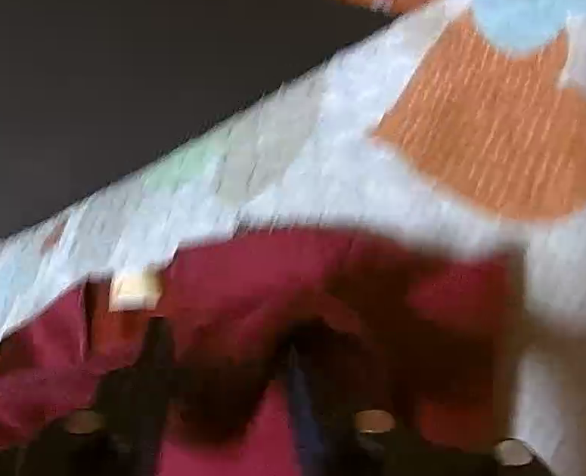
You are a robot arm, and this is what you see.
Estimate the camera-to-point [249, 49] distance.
26.3 cm

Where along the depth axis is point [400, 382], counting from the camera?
14.6 cm

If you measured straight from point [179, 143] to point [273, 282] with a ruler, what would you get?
18.4 cm

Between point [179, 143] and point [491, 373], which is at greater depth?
Point [179, 143]

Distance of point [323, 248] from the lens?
18.3 cm

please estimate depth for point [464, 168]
17.3 cm

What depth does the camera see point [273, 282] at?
19.2 cm

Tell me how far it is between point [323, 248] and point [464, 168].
6.4 cm

